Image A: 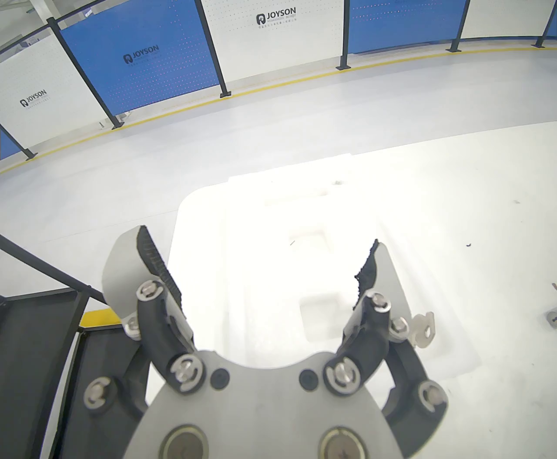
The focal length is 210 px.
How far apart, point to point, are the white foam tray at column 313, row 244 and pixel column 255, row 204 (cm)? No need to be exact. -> About 10 cm
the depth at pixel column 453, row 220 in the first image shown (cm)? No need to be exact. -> About 27 cm
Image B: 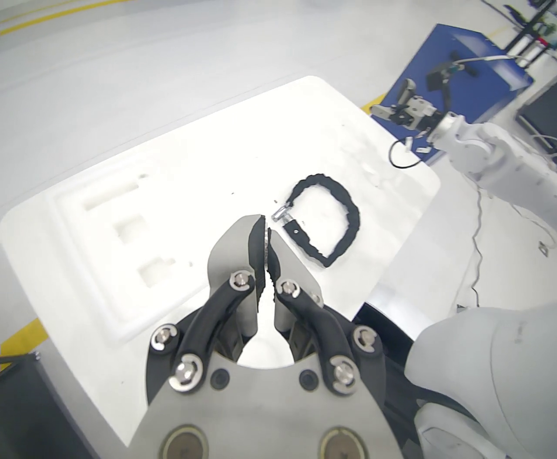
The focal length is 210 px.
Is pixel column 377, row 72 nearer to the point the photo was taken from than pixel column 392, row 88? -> No
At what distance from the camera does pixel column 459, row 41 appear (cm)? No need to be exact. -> About 72 cm
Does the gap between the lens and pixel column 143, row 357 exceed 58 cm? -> No
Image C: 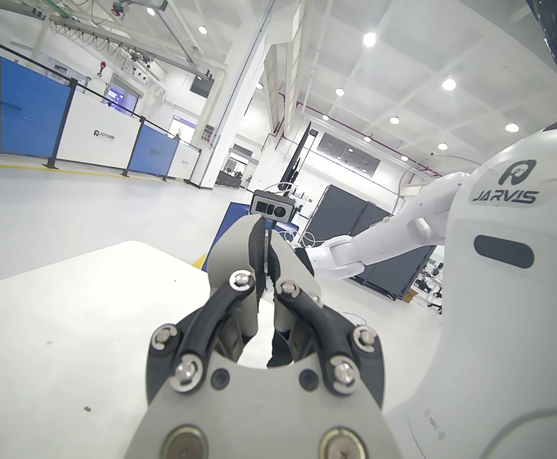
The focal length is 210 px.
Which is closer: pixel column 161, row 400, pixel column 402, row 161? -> Pixel column 161, row 400
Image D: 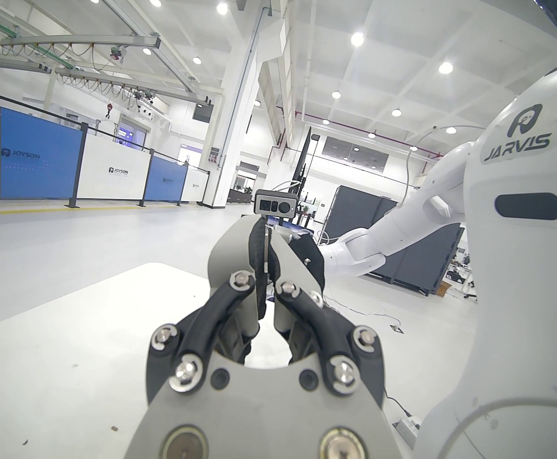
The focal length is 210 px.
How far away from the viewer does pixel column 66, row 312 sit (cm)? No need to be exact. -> About 41 cm
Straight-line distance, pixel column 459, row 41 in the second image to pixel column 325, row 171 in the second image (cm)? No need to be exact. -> About 88 cm
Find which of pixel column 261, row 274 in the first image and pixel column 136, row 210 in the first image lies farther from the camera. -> Pixel column 136, row 210 in the first image
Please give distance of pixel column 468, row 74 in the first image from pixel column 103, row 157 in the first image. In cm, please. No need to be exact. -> About 365 cm
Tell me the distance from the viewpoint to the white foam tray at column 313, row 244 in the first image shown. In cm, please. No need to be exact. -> About 24 cm
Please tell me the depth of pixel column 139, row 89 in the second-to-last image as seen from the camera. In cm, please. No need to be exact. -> About 521 cm
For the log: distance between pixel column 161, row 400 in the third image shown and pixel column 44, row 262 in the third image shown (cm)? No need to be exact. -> About 177 cm
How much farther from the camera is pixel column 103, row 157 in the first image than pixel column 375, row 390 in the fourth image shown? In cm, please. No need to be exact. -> 185 cm
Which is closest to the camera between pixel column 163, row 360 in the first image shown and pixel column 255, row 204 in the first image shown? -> Pixel column 163, row 360 in the first image shown
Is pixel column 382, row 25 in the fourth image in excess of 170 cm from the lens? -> Yes
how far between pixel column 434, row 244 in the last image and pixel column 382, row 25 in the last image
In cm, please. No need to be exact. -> About 437 cm
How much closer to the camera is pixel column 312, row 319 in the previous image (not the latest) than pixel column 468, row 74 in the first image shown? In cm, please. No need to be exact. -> 175 cm
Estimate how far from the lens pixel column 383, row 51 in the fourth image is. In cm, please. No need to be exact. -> About 424 cm
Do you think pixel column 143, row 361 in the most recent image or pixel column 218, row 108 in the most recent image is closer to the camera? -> Pixel column 143, row 361 in the most recent image
